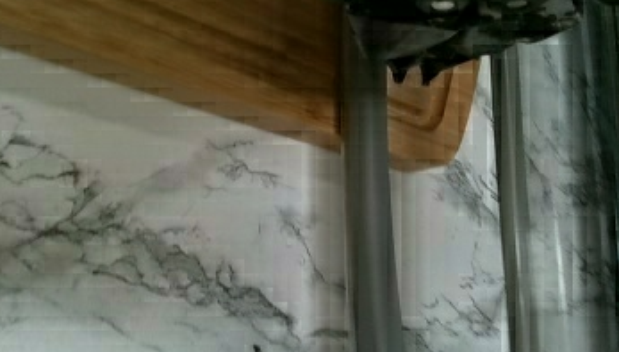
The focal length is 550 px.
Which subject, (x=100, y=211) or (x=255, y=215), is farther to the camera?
(x=255, y=215)

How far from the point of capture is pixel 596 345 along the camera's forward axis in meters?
0.306

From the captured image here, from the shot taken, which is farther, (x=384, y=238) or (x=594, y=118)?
(x=594, y=118)

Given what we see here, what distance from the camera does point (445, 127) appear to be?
0.245 meters

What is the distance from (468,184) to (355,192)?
9.9 centimetres

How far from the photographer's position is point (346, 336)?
22.6cm

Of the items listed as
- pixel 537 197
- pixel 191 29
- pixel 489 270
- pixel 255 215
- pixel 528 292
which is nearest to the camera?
pixel 528 292

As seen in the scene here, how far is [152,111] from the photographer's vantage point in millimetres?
198

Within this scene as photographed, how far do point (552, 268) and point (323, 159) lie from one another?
15.3 centimetres

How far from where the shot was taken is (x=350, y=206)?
201 mm

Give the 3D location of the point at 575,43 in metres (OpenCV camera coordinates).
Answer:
(0.157, -0.078, 0.323)

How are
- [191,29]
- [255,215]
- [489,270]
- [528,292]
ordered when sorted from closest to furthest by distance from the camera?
[528,292] → [191,29] → [255,215] → [489,270]

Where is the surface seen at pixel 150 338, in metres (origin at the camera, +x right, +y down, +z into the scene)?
(-0.053, 0.054, 0.187)

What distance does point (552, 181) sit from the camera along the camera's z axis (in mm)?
309

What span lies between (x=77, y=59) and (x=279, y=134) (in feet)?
0.261

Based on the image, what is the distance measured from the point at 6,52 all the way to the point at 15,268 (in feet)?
0.223

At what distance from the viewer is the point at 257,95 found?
0.654 ft

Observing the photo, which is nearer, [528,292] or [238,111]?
[528,292]

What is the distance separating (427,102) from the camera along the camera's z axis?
24.2 centimetres

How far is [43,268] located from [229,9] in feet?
0.349

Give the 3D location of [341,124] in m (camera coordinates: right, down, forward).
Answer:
(0.013, -0.020, 0.214)

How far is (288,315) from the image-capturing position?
21.4cm

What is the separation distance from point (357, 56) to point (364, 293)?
0.090 metres
